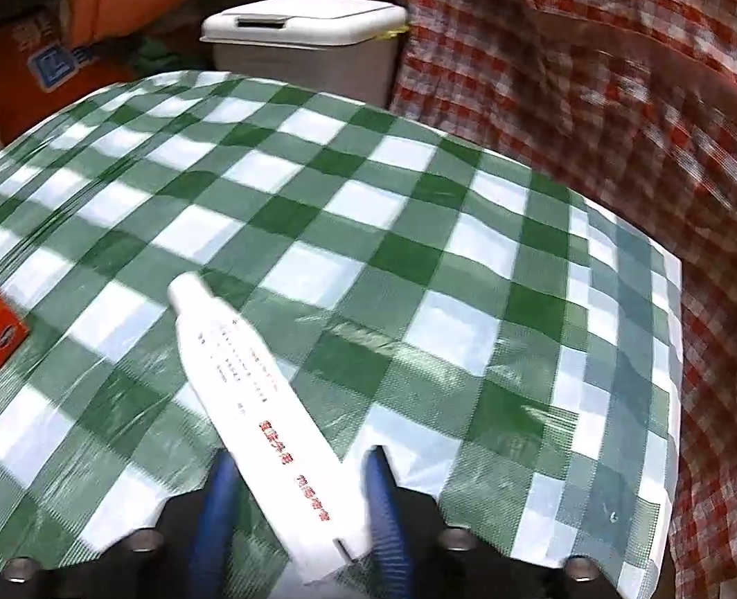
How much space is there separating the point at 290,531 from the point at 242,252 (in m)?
0.117

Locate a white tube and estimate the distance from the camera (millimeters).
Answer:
[244, 390], 130 millimeters

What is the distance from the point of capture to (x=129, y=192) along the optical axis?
7.91 inches

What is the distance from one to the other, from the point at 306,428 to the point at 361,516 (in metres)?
0.032

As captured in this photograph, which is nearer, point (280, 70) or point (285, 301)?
point (285, 301)

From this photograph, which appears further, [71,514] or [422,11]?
[422,11]

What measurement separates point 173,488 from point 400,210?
6.25 inches

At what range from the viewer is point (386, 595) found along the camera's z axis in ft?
0.319

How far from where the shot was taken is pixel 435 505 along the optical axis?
3.69 inches

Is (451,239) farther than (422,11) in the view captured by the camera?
No

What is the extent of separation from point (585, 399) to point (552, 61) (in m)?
0.455

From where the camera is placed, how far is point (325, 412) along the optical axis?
0.438 feet

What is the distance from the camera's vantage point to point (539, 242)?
8.15 inches

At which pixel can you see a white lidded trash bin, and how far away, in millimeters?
(300, 43), 385 millimeters

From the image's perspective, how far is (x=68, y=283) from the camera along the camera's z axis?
0.156m

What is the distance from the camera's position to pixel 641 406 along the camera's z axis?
150 millimetres

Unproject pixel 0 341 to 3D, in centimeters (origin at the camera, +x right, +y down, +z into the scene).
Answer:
(-14.5, 1.1, 12.2)

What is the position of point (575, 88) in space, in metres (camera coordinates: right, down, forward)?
(0.255, -0.257, 0.421)

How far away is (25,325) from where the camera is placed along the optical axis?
0.454ft
